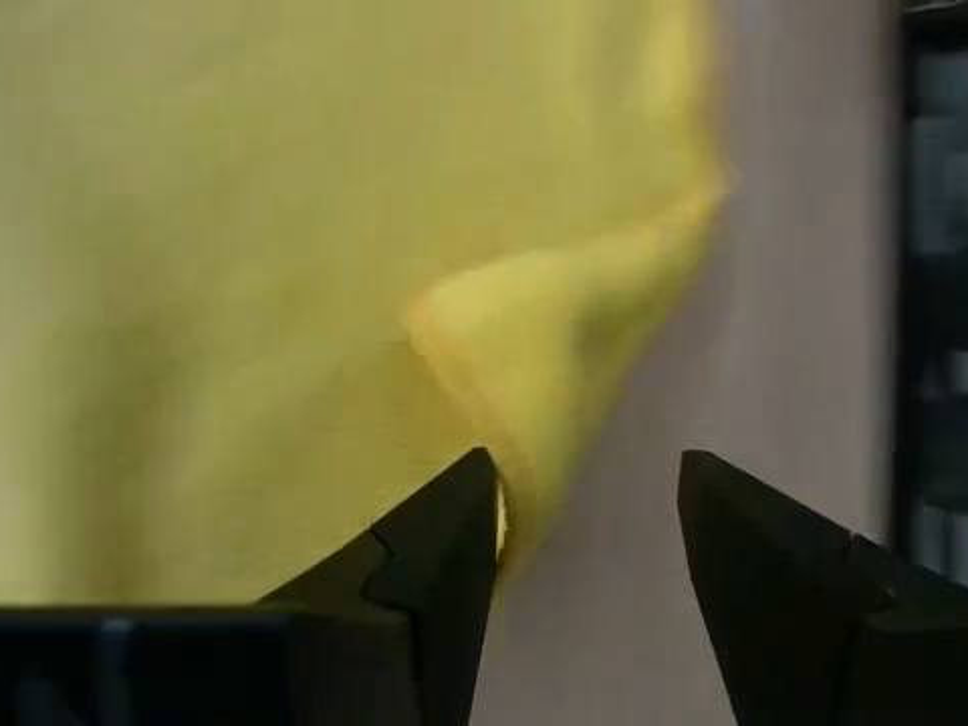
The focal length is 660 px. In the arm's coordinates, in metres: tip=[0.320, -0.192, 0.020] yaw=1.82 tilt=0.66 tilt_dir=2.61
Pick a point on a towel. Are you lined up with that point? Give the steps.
Towel: pixel (537, 345)
Where the gripper would land, going straight down: (517, 473)
Error right in the image ≈ 0.004 m
Error up in the image ≈ 0.027 m
Image right, in the arm's axes = (cos(yaw), sin(yaw)) = (cos(1.82), sin(1.82)) = (-0.247, 0.969)
Image up, in the arm's axes = (-sin(yaw), cos(yaw)) = (-0.969, -0.247)
Move = error right · image right + error up · image up = 0.004 · (-0.247, 0.969) + 0.027 · (-0.969, -0.247) = (-0.027, -0.003) m
New position = tip + move = (0.320, -0.192) + (-0.027, -0.003) = (0.293, -0.195) m
Distance to move = √((-0.027)² + (-0.003)²) = 0.027 m
Lined up (within 0.02 m)? 0.027 ≥ 0.02, so no
